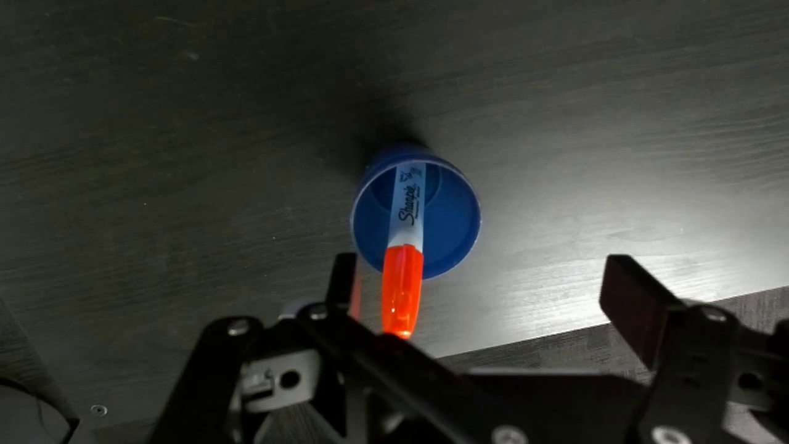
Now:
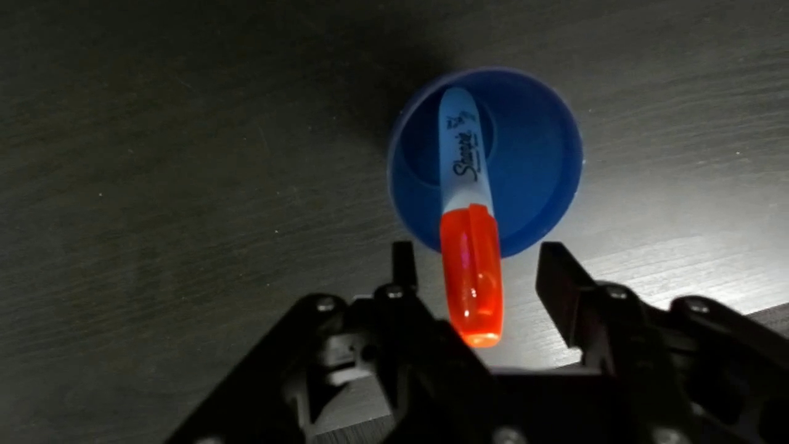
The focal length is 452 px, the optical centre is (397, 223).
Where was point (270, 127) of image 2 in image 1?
[273, 163]
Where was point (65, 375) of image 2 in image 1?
[110, 331]
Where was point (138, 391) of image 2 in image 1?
[163, 347]
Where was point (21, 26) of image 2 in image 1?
[94, 83]
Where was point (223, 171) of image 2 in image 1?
[236, 192]
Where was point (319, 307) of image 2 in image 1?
on the gripper
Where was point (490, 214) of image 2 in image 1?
[419, 250]
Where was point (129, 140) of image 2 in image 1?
[168, 167]
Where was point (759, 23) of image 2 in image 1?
[642, 110]
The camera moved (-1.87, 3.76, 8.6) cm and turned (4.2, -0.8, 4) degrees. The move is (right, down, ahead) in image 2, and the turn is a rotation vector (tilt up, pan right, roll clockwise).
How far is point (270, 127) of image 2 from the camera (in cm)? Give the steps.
Same point in image 1: (273, 163)
Lens distortion: small
Without the rotation = (273, 163) rotated by (-4.2, 0.8, -4) degrees = (278, 205)
Shift in y = 205 - 127 = 78 px
Pixels from centre = 205 - 223 = -18 px
Depth = (focal length × move down - pixels from centre × move ahead) / shift = (452 × 3.76 - (-18) × 8.6) / 78 = (1699.52 - (-154.8)) / 78 = 1854.32 / 78 = 23.8 cm
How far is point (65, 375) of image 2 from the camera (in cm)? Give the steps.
Same point in image 1: (110, 331)
Lens distortion: small
Without the rotation = (110, 331) rotated by (-4.2, 0.8, -4) degrees = (122, 386)
Shift in x = 122 - 65 = 57 px
Pixels from centre = 122 - 397 = -275 px
Depth = (focal length × move right - pixels from centre × move ahead) / shift = (452 × (-1.87) - (-275) × 8.6) / 57 = (-845.24 - (-2365)) / 57 = 1519.76 / 57 = 26.7 cm
